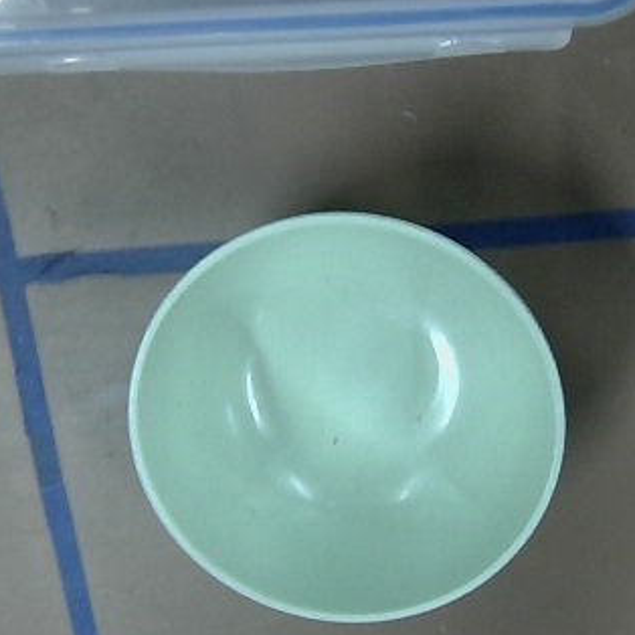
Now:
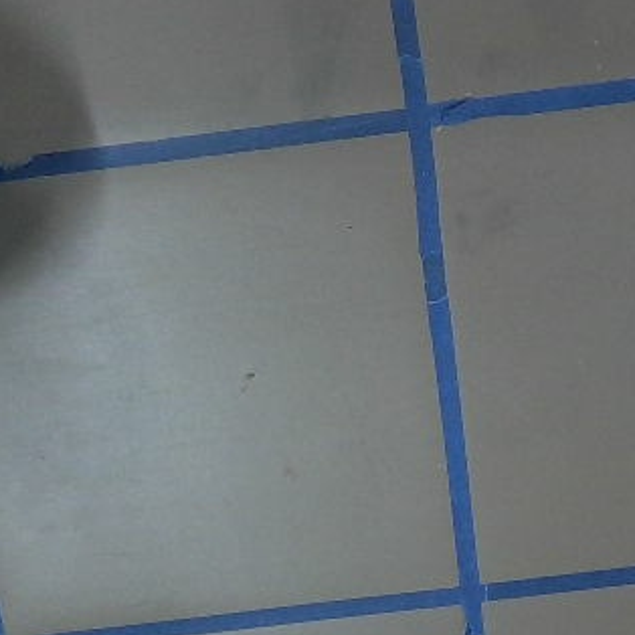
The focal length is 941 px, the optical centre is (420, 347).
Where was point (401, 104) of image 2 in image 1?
out of view
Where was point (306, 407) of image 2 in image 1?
out of view
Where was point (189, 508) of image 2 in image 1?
out of view
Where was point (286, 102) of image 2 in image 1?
out of view
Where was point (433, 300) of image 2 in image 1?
[46, 485]
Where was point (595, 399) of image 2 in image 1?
[252, 608]
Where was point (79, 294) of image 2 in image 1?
out of view
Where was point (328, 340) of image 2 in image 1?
out of view
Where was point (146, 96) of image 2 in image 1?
out of view
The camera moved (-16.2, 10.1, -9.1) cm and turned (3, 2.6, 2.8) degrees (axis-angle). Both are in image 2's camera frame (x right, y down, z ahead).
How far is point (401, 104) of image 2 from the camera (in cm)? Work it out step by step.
In image 1: out of view, so can't triangulate
Depth ≈ 41.9 cm
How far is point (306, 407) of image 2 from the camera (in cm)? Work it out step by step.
In image 1: out of view, so can't triangulate
Depth ≈ 45.3 cm
